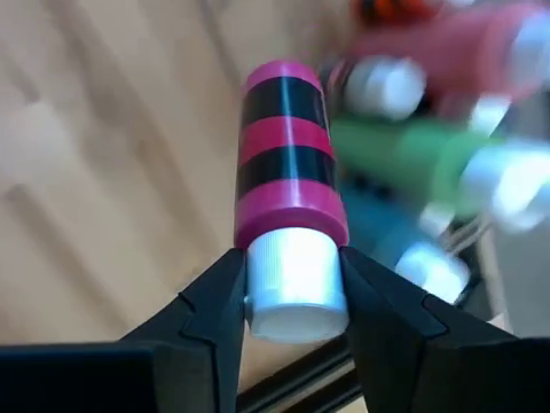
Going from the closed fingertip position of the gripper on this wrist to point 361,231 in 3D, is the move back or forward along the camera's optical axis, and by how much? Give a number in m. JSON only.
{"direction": "forward", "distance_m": 0.115}

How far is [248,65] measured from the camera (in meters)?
0.28

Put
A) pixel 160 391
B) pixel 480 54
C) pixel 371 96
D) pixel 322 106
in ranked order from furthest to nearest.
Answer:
pixel 371 96, pixel 480 54, pixel 322 106, pixel 160 391

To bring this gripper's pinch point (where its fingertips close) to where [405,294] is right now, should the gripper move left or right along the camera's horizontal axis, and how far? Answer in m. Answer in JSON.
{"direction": "right", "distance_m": 0.019}

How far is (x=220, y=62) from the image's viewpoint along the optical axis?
0.903 feet

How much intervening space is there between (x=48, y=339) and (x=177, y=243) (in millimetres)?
132

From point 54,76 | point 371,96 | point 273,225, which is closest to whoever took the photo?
point 273,225

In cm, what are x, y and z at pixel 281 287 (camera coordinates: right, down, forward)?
(0.1, 1.9, 9.0)

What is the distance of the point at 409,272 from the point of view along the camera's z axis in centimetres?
19.8

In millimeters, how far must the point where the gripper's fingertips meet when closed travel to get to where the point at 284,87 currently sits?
65

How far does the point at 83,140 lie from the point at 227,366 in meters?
0.24

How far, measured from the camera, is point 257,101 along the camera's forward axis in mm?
134

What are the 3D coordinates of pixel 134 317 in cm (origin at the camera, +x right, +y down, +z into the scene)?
(-12.1, 9.5, 31.7)

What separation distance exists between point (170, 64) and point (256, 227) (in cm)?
20.8

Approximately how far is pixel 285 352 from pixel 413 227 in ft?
0.73

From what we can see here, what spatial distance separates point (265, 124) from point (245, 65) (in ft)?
0.58

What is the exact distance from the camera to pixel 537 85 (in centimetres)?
17.9

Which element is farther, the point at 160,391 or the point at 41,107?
the point at 41,107

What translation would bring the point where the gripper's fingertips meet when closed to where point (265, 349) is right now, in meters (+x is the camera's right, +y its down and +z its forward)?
(-0.017, 0.124, 0.259)

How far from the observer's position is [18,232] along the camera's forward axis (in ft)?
0.88

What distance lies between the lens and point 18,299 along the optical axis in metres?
0.28

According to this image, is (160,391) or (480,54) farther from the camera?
(480,54)

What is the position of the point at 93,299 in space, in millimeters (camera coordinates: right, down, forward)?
(-150, 77, 302)

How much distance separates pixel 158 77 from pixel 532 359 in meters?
0.27

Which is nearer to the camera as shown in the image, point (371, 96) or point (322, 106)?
point (322, 106)

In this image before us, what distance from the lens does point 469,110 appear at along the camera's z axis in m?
0.23

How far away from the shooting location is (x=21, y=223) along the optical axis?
26.8 cm
